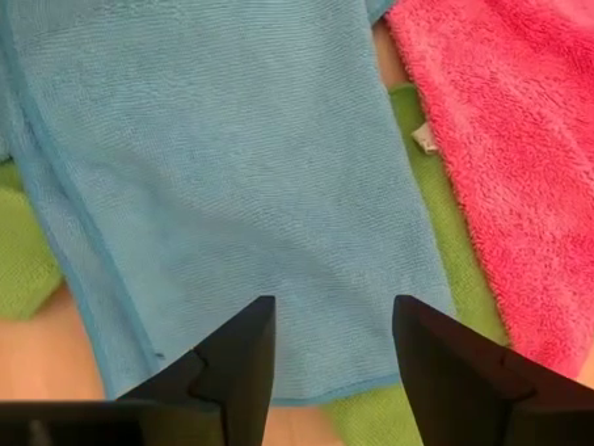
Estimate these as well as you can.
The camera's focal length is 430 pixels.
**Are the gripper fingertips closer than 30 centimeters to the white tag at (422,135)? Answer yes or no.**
yes

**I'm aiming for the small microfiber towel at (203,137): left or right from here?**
Left.

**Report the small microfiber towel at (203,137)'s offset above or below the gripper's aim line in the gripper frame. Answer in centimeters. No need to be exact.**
The gripper should go 3 centimeters up.

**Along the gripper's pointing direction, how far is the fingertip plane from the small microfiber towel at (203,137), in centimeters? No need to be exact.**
12 centimeters or so.

